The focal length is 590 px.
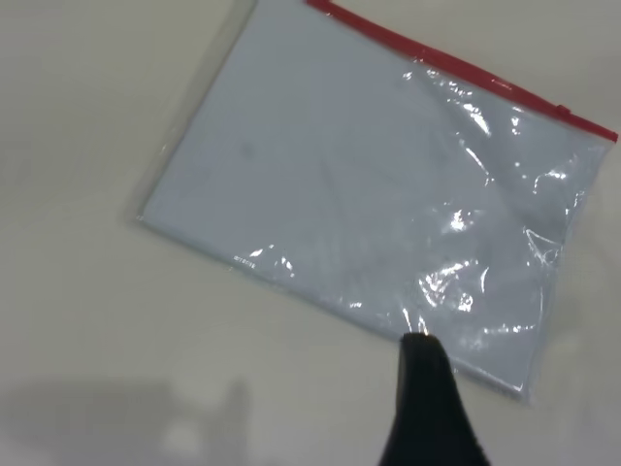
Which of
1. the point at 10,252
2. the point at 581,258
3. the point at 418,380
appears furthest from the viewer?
the point at 581,258

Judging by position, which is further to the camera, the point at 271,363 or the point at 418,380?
the point at 271,363

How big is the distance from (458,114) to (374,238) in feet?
0.41

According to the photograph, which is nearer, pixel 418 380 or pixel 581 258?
pixel 418 380

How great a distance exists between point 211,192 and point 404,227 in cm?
14.8

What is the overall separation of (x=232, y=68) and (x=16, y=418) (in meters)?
0.28

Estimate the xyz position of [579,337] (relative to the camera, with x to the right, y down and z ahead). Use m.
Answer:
(0.206, 0.076, 0.471)

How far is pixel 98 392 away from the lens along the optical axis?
370 mm

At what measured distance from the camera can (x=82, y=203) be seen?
1.302ft

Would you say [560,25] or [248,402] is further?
[560,25]

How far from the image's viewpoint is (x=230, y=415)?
39.0 cm

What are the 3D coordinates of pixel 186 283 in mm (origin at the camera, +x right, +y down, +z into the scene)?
(-88, 30, 402)

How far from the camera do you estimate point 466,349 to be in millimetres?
447

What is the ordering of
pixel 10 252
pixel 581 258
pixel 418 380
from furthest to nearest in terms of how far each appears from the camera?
pixel 581 258 > pixel 10 252 > pixel 418 380

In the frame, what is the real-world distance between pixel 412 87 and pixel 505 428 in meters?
0.27

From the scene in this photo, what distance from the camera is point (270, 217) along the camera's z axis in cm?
43.1

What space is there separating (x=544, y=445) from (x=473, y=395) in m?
0.07

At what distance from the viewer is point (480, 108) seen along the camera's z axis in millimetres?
485

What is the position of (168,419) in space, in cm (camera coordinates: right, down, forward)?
(-9.4, 11.4, 37.8)

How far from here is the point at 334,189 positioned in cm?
45.0

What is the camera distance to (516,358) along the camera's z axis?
0.46 m

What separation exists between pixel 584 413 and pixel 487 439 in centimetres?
8.6

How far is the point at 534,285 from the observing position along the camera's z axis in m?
0.47
